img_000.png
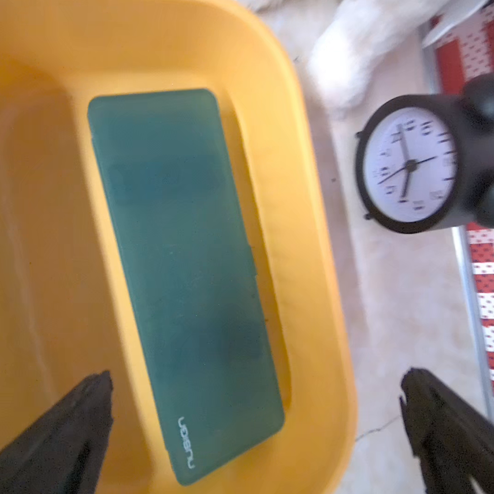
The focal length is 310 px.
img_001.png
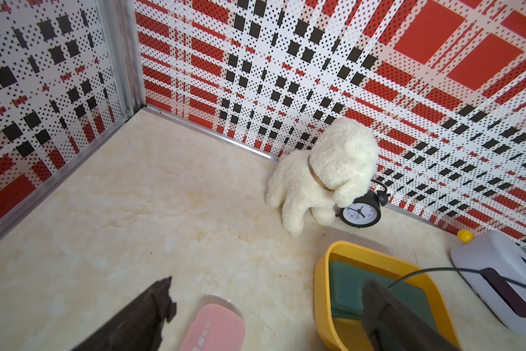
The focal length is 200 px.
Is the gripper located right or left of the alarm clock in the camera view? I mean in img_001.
Left.
